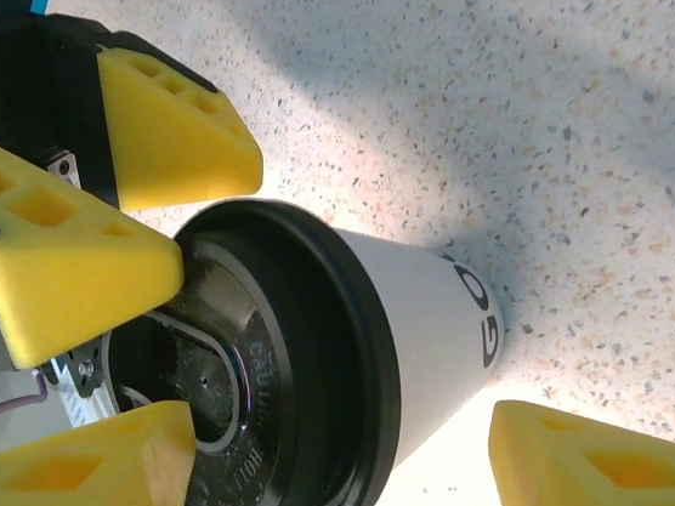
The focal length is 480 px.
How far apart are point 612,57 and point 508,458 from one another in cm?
14.7

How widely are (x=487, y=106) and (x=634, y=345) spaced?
104mm

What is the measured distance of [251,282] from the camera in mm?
96

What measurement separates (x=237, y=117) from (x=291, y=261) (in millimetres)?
78

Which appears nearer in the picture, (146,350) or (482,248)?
(146,350)

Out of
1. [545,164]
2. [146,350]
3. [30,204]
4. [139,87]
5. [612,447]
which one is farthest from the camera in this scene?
[545,164]

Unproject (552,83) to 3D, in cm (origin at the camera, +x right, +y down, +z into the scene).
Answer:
(8.0, -6.3, 17.6)

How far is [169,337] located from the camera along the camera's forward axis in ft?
0.39

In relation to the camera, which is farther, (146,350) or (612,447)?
(146,350)

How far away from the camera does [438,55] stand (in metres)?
0.20

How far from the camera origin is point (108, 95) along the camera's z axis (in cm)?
15.2

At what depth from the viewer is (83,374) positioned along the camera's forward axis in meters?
0.41

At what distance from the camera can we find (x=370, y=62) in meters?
0.23

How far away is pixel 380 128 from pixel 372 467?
164 millimetres

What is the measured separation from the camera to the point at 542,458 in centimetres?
7.2

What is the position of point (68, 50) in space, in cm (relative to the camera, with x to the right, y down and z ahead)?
(-8.6, -6.4, 14.8)

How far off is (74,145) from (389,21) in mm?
148

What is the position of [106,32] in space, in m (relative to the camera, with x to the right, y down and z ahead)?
(-0.078, -0.075, 0.158)

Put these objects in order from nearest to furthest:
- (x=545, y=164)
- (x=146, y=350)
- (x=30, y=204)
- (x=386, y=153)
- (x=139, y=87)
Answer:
(x=30, y=204) < (x=146, y=350) < (x=139, y=87) < (x=545, y=164) < (x=386, y=153)

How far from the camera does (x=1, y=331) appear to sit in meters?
0.09

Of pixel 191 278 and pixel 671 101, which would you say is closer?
pixel 191 278

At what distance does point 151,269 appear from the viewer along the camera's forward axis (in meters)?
0.10

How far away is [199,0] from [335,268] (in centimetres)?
29.2
